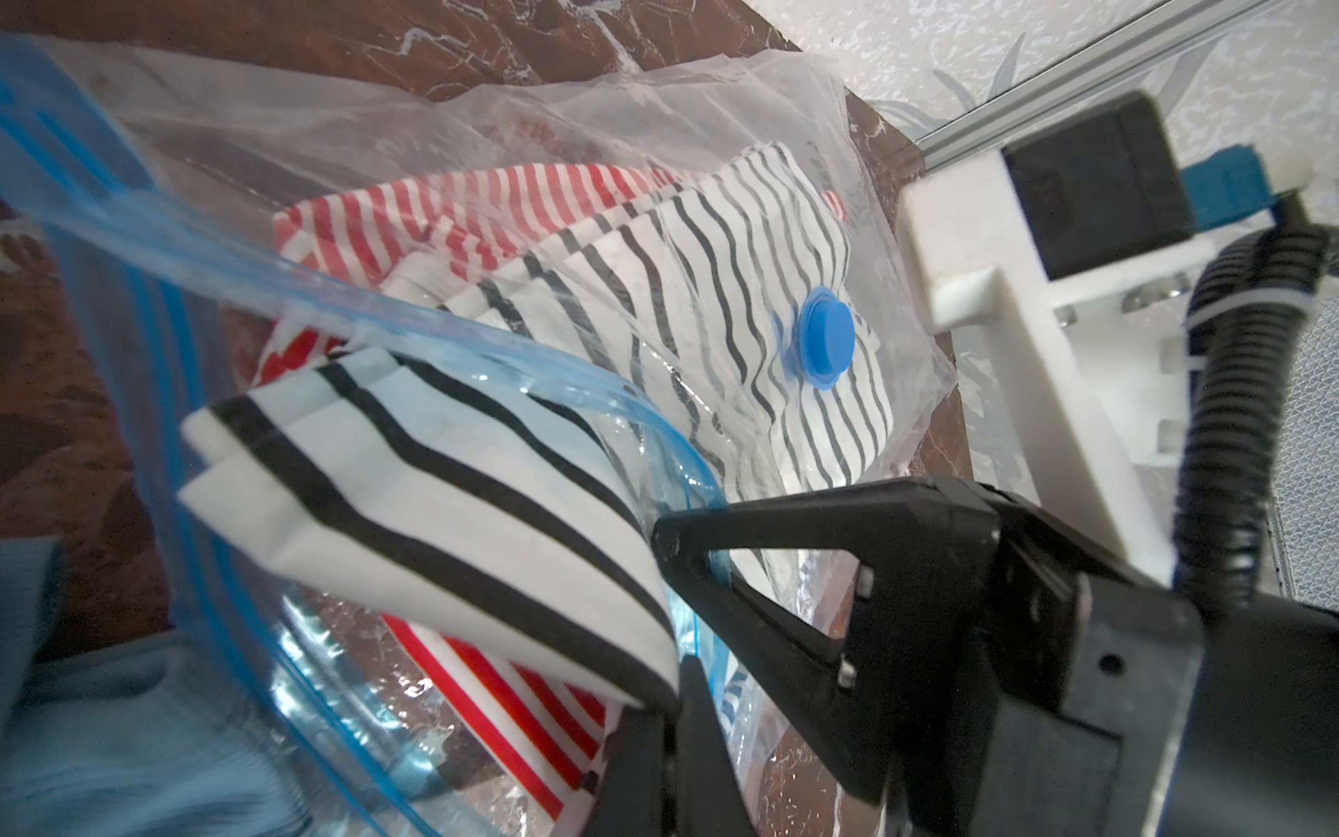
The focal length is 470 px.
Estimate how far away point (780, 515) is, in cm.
12.7
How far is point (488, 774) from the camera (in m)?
0.16
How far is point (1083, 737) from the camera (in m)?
0.07
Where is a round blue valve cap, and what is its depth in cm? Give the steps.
Pixel: (821, 347)
Edge pixels: (821, 286), (831, 388)
Size in the image = √((831 - 821)² + (388 - 286)²) = 102 px
Real size ≈ 5.9 cm
Distance from the camera = focal length · real size / size in the image = 470 · 5.9 / 102 = 27.2 cm
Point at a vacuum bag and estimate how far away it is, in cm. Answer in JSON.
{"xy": [580, 95], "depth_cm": 22.4}
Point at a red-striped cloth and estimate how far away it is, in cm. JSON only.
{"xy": [472, 210], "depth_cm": 17.1}
